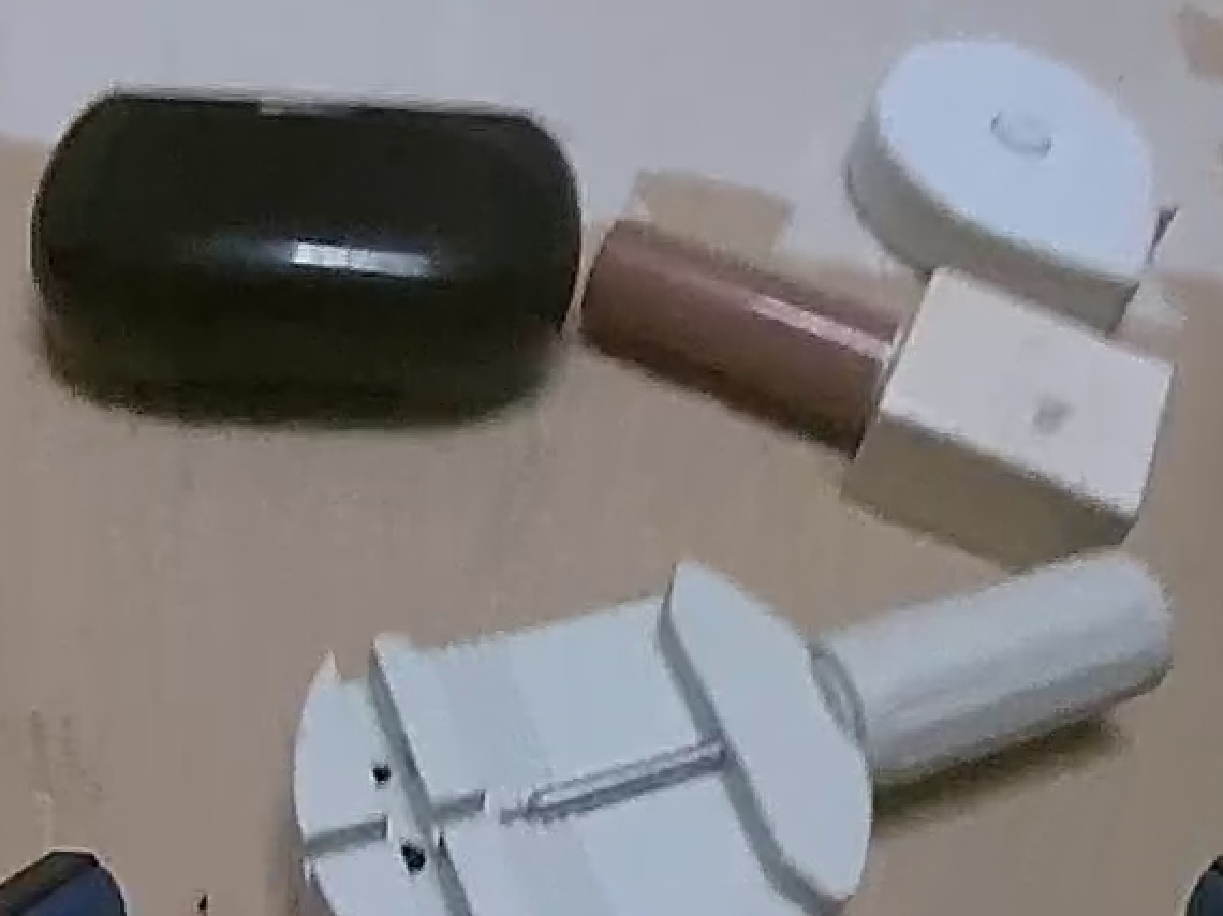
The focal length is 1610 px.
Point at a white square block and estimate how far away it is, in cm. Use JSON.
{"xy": [1009, 434], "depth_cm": 21.3}
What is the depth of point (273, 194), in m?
0.211
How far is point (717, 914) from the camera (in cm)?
17.1
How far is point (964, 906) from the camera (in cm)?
19.3
